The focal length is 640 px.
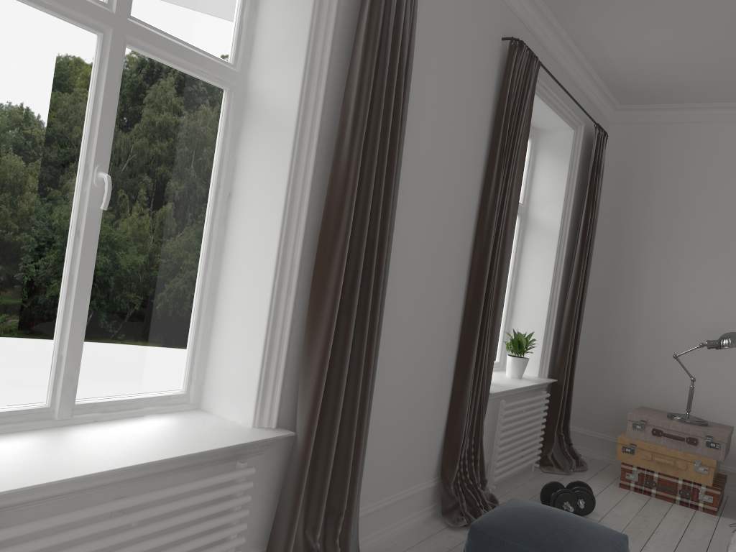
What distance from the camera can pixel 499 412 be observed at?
4074 millimetres

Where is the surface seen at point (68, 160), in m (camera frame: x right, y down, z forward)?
(-0.92, -0.35, 1.96)

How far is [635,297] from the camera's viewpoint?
537cm

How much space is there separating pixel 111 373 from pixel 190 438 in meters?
0.37

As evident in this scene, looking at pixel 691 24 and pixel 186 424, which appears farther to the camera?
pixel 691 24

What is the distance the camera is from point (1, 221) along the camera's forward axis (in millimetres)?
1819

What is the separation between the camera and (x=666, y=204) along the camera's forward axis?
530 cm

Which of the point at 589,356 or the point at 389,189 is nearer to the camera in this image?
the point at 389,189

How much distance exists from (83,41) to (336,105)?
0.89m

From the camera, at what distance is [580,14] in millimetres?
3865

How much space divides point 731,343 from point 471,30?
2894mm

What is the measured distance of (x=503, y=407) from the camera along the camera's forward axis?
4.04 m

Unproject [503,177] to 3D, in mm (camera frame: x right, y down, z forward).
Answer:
(778, -567, 3658)

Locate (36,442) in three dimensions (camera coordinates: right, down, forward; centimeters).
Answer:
(-95, 48, 183)

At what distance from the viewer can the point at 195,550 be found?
2.11 meters

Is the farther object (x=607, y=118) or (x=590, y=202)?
(x=607, y=118)

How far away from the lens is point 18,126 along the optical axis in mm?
1825

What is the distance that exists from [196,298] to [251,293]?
0.77 feet

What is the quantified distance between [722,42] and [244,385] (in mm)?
3623

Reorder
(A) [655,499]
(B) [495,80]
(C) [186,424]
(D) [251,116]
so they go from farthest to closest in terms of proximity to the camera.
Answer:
(A) [655,499] → (B) [495,80] → (D) [251,116] → (C) [186,424]

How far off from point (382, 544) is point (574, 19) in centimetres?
324

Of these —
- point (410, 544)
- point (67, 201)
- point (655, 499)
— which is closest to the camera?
point (67, 201)

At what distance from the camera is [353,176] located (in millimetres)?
2348
